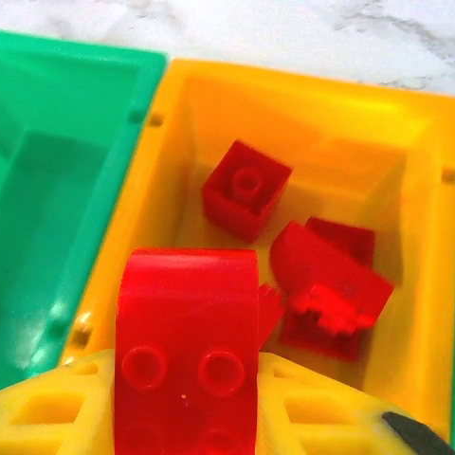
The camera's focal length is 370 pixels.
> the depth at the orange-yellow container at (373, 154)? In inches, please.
6.7 inches.
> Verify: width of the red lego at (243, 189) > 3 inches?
No.
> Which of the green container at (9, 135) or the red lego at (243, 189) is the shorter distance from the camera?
The red lego.
